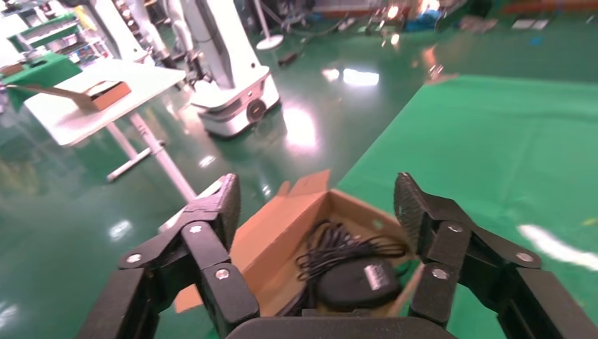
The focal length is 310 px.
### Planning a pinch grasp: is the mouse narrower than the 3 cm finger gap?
No.

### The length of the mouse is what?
10.5 cm.

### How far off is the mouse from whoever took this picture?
39.4 cm.

